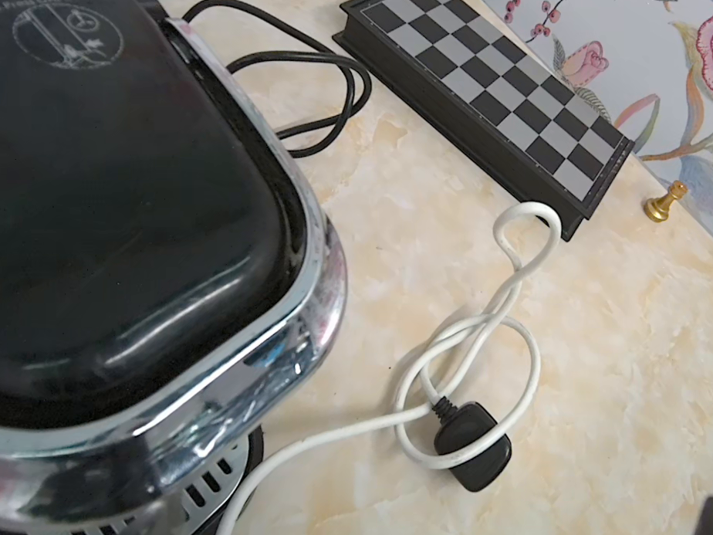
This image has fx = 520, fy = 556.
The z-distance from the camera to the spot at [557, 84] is 55.8 centimeters.
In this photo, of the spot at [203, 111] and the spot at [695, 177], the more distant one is the spot at [695, 177].
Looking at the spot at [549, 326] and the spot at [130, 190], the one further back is the spot at [549, 326].
